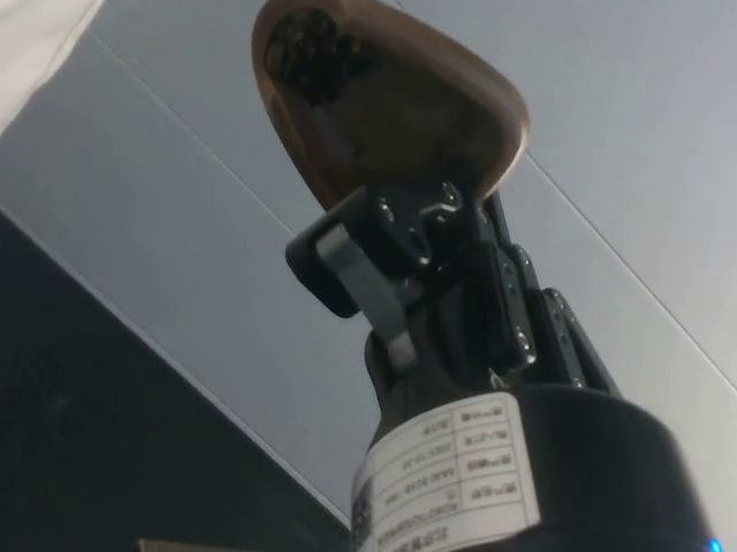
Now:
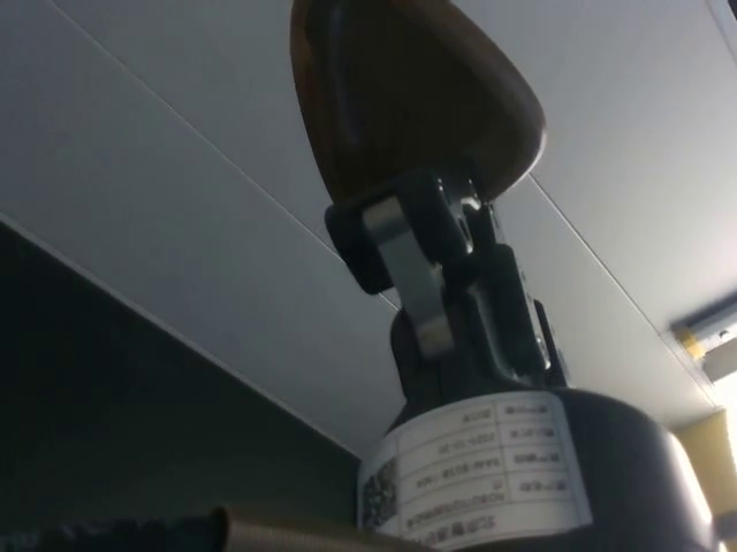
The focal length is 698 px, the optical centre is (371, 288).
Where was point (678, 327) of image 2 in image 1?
out of view
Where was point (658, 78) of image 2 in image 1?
out of view
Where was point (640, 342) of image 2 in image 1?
out of view
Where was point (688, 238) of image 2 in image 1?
out of view
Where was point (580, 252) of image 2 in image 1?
out of view
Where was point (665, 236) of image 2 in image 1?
out of view
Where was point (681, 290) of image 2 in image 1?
out of view
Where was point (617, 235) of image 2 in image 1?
out of view
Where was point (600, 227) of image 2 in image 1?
out of view
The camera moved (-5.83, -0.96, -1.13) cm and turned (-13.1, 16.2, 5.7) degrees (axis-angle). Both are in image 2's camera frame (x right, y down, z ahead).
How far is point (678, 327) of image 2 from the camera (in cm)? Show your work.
In image 1: out of view, so can't triangulate
Depth ≈ 88.5 cm
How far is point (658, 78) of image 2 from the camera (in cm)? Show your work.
In image 1: out of view, so can't triangulate
Depth ≈ 63.2 cm
